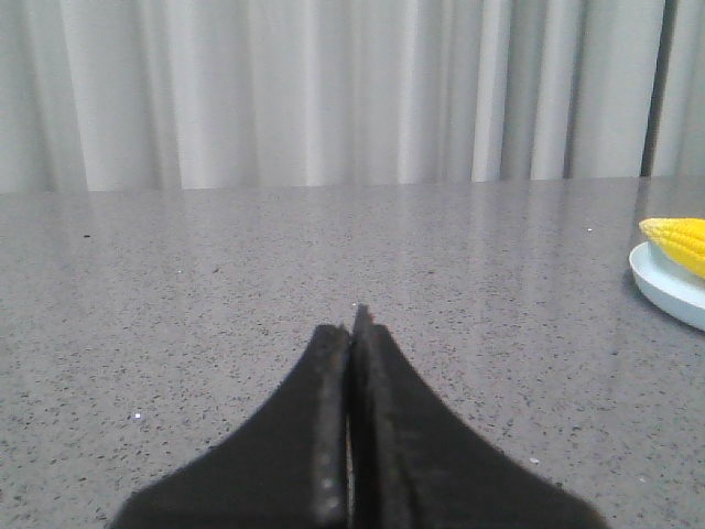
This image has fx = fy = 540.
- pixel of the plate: 666,293
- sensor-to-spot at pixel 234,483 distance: 6.1 cm.
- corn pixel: 679,237
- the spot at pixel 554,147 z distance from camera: 77.6 cm.
